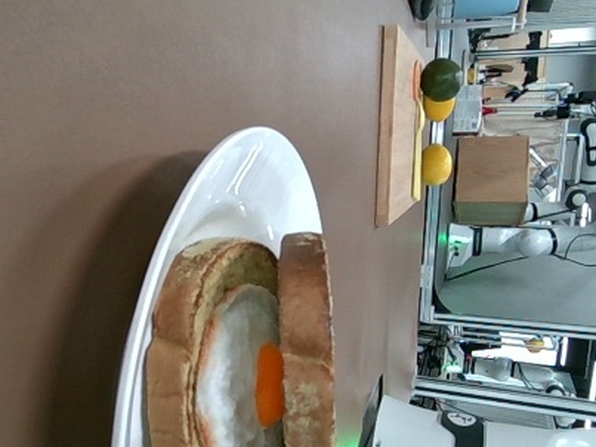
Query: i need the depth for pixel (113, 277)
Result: 20 cm
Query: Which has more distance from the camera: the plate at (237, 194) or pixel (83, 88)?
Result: the plate at (237, 194)
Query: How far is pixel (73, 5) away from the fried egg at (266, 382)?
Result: 16 cm
